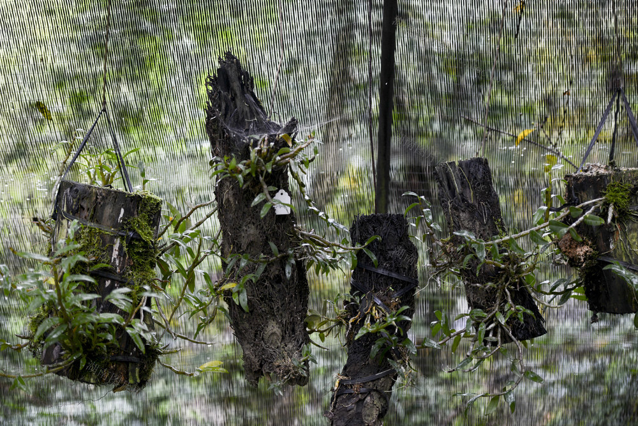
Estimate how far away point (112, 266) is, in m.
3.798
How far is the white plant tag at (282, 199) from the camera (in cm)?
382.6
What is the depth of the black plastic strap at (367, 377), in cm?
389.2
